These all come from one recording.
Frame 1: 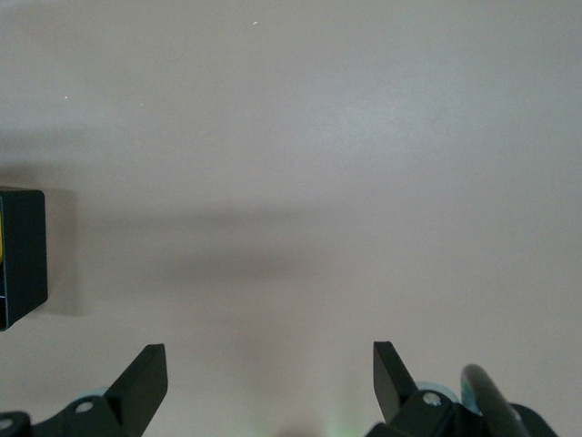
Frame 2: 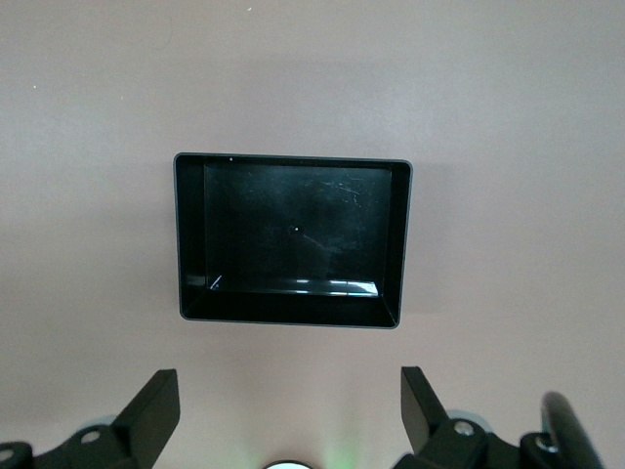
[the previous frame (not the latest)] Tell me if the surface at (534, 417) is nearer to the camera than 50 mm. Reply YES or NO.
NO

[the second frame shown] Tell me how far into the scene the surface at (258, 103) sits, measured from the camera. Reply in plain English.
Maybe 581 mm.

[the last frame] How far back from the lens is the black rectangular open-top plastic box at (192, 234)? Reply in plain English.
Estimated at 560 mm.

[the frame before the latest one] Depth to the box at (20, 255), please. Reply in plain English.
The depth is 590 mm.

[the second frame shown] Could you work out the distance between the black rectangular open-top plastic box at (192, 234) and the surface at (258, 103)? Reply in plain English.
Around 225 mm, point to point.

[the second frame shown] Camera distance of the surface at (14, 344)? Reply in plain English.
It's about 683 mm away.

